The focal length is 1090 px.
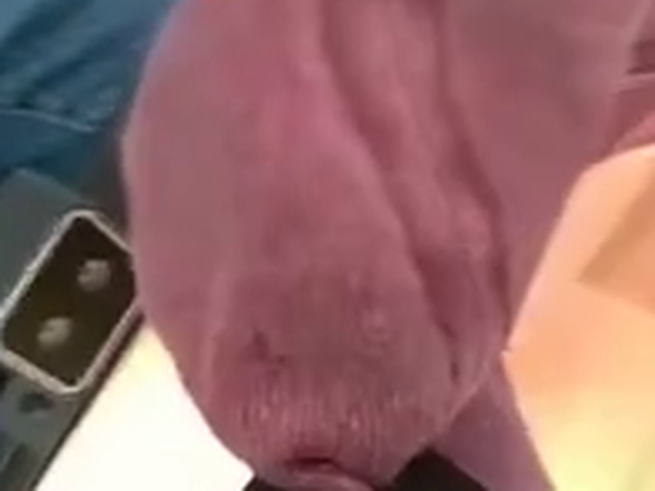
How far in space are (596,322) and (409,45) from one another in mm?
186

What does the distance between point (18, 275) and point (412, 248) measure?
0.188m

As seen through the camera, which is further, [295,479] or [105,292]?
[105,292]

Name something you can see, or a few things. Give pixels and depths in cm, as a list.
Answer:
- red cloth [409, 118]: 10.8 cm

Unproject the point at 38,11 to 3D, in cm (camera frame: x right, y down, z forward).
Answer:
(-13.9, -11.2, 51.5)

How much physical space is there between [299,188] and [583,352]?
0.188 meters

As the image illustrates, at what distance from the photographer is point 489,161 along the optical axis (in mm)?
110

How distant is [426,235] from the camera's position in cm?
10.5

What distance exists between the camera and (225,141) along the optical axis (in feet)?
0.361

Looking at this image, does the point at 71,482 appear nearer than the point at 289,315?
No

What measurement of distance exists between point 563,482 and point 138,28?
0.327m

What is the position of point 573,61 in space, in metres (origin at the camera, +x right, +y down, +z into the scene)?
(0.025, -0.019, 0.113)

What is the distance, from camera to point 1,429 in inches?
12.31

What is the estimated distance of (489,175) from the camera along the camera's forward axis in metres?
0.109

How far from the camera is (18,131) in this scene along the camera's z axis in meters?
0.537

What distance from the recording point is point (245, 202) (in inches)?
4.22

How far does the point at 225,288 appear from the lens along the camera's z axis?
0.106 metres

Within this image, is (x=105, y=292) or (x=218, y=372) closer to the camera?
(x=218, y=372)
